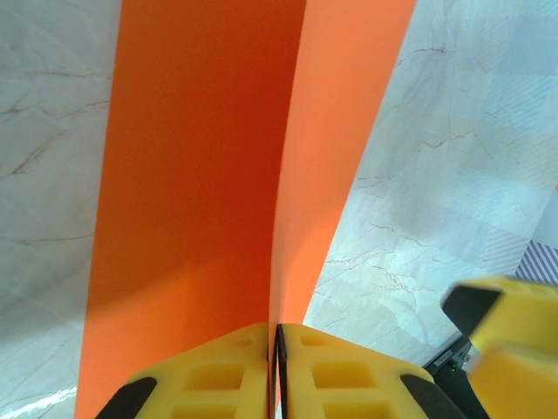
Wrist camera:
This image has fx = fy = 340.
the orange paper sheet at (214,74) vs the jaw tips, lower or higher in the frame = higher
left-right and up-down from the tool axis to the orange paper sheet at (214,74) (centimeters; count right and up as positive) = [-2, +6]
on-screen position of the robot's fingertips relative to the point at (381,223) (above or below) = below
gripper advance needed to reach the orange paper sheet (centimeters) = 3
